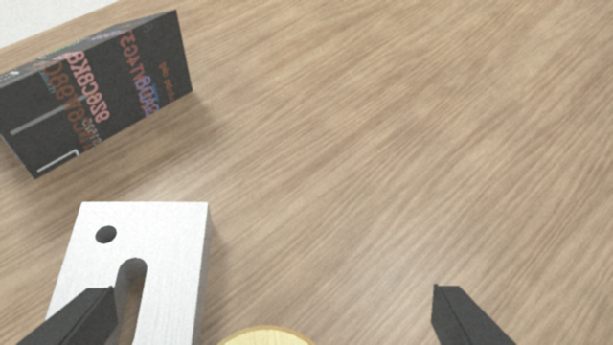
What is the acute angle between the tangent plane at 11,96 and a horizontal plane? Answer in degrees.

90 deg

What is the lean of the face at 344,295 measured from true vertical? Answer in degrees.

90 deg

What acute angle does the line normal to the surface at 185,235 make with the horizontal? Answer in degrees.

90 deg

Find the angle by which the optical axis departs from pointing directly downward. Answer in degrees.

37 deg

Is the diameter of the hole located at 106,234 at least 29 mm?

no

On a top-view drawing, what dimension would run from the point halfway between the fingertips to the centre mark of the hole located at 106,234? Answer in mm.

152 mm

